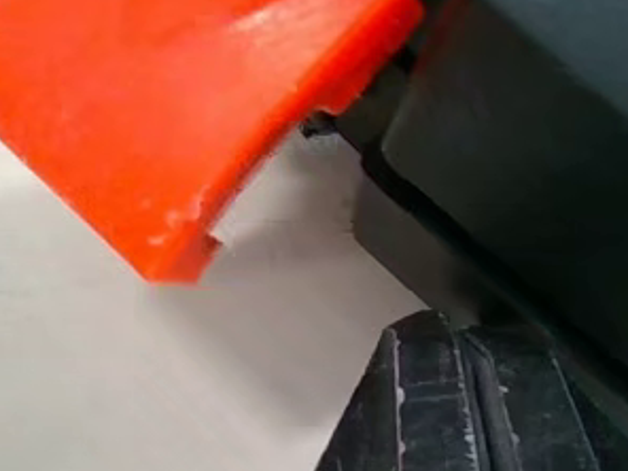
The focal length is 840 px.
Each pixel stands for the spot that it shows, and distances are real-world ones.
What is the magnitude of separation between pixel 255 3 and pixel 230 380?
0.196 ft

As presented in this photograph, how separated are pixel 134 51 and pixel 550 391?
0.045m

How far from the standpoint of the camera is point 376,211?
101mm

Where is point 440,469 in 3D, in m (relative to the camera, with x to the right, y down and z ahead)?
(0.010, 0.018, 0.064)

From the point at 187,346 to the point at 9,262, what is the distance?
26 mm

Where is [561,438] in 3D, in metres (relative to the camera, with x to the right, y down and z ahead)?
(0.020, 0.016, 0.066)

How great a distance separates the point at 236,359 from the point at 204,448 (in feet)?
0.043

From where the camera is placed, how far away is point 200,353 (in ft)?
0.377

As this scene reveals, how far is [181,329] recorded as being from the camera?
11.6cm

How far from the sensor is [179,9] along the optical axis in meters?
0.069

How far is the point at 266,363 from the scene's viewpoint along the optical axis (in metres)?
0.116

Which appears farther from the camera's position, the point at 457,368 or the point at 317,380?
the point at 317,380

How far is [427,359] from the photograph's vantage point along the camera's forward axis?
3.08 inches

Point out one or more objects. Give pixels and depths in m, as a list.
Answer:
- latch (183, 81): 0.068 m

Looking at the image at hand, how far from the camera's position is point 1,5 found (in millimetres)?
72

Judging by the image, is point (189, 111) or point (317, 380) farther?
point (317, 380)

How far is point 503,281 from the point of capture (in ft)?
0.279
